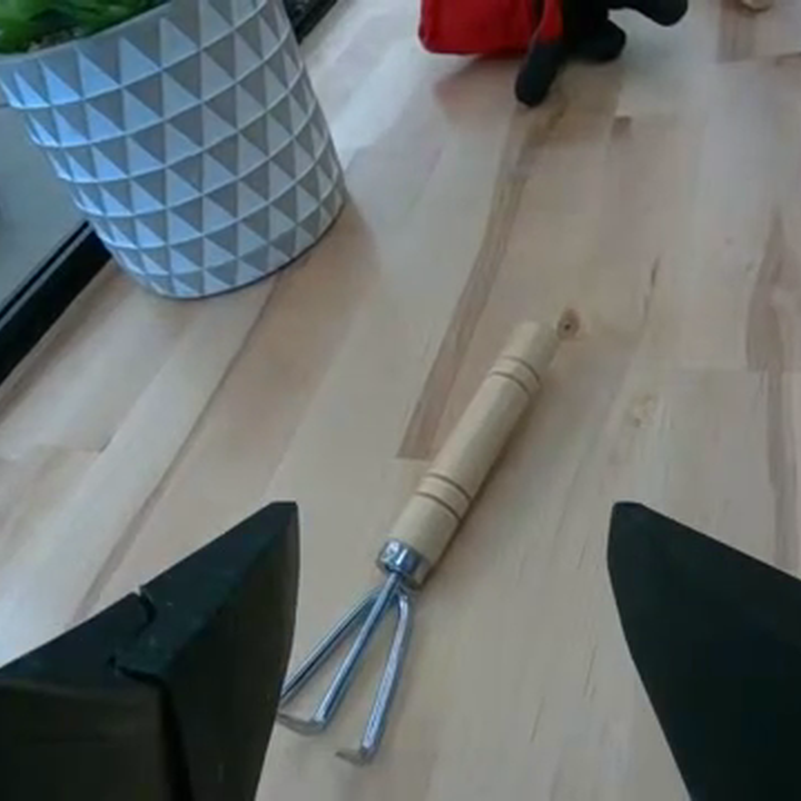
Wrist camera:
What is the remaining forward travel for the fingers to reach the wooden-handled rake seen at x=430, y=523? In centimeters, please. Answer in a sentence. Counting only the direction the gripper points, the wooden-handled rake seen at x=430, y=523 is ahead of the jaw tips by 9cm.
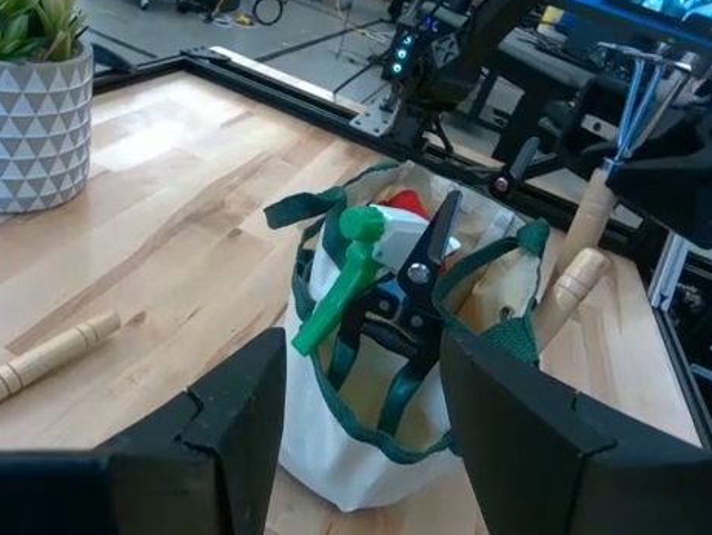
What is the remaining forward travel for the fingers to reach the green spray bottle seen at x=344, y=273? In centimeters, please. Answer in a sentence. Counting only the direction the gripper points, the green spray bottle seen at x=344, y=273 is ahead of the jaw tips by 11cm.
